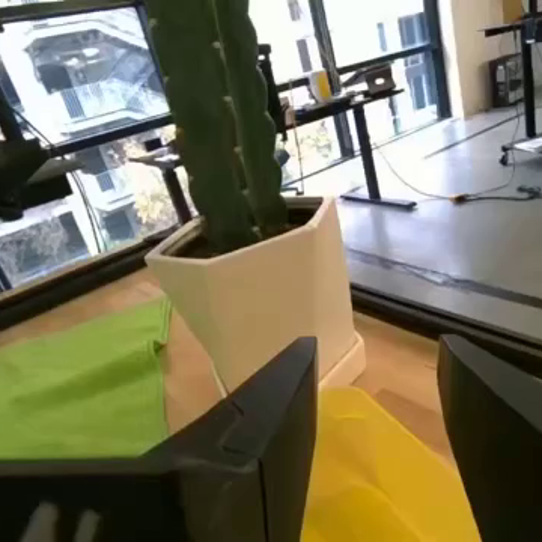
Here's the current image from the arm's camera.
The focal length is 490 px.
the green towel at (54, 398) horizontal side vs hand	left
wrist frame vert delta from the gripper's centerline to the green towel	down by 194 millimeters
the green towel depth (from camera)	420 millimeters
